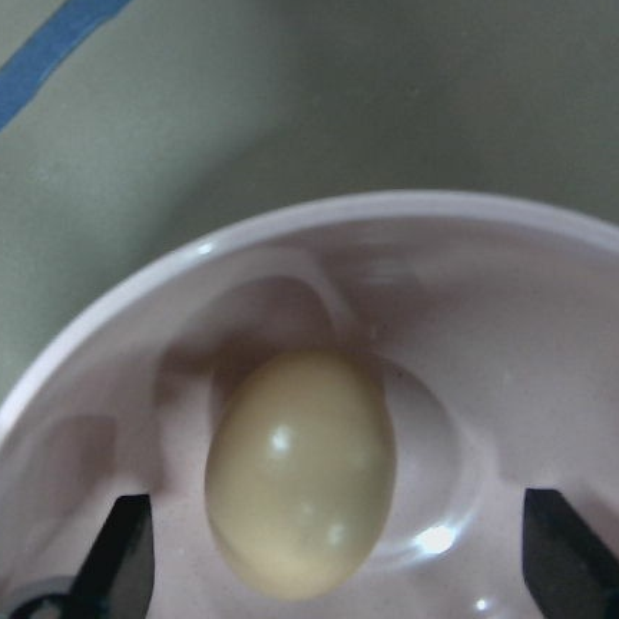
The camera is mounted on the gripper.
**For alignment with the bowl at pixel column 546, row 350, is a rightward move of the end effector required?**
Yes.

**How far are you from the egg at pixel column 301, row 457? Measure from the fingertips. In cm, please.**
3.1 centimeters.

